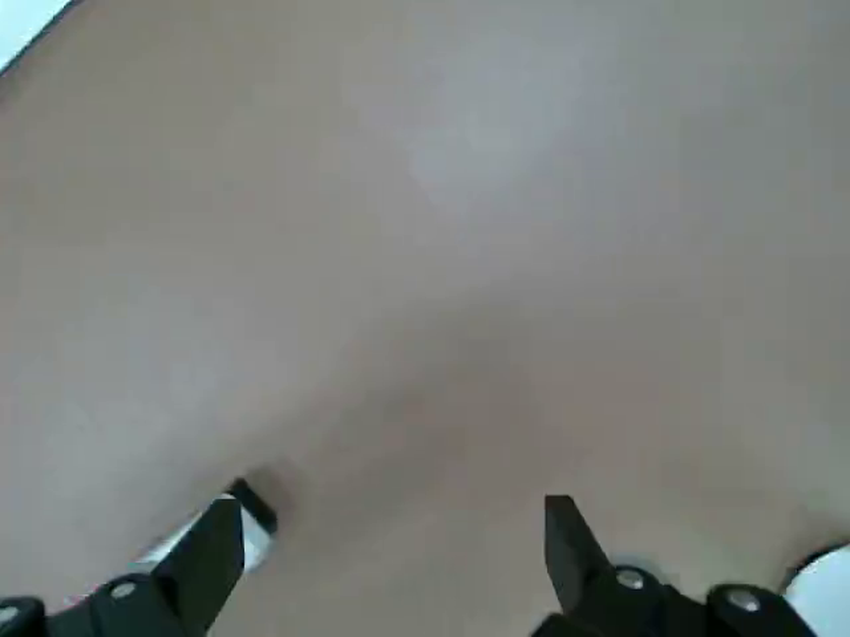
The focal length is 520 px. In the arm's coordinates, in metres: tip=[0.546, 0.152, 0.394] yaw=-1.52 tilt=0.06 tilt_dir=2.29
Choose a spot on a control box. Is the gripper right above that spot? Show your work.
Control box: at (256, 530)
Where the gripper would land: (438, 316)
Offset right in the image ≈ -0.190 m
Offset up in the image ≈ -0.220 m
Image right, in the arm's axes = (cos(yaw), sin(yaw)) = (cos(-1.52), sin(-1.52)) = (0.051, -0.999)
Image up, in the arm's axes = (-sin(yaw), cos(yaw)) = (0.999, 0.051)
Move = offset right · image right + offset up · image up = -0.190 · (0.051, -0.999) + (-0.220) · (0.999, 0.051) = (-0.229, 0.179) m
New position = tip + move = (0.546, 0.152) + (-0.229, 0.179) = (0.317, 0.331) m
Distance to move = √((-0.229)² + 0.179²) = 0.291 m
Lined up (within 0.02 m)? 0.291 ≥ 0.02, so no
